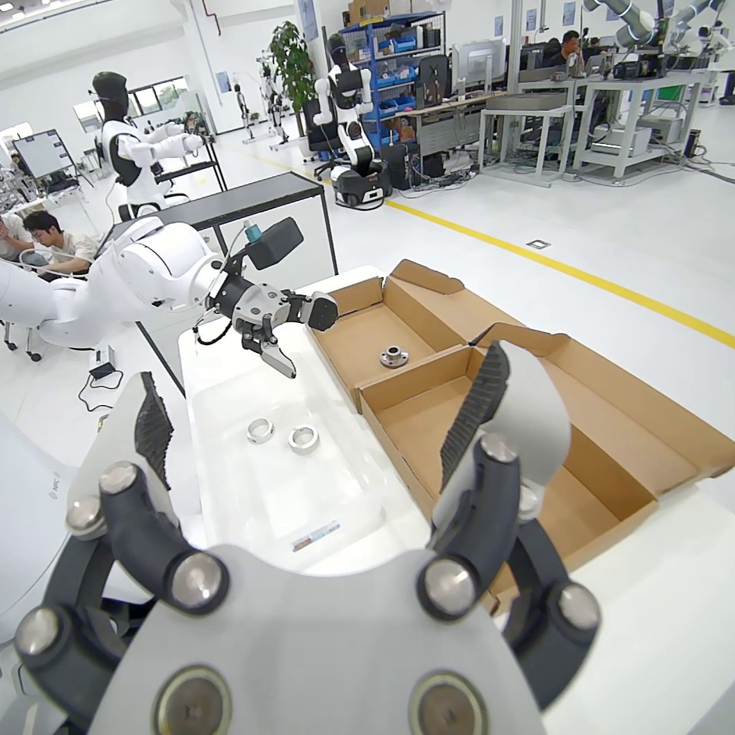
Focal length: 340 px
Tell me if the whiteboard at [45, 154] would slide into a 40 cm opening without touching the sides. No.
How far into the scene is the whiteboard at [45, 154], counting from the camera? Approximately 406 cm.
Range to the small label at [333, 527]? Approximately 45 cm.
Measure the straight-line distance from the whiteboard at [45, 154] to the small label at [333, 527]. Approximately 580 cm.
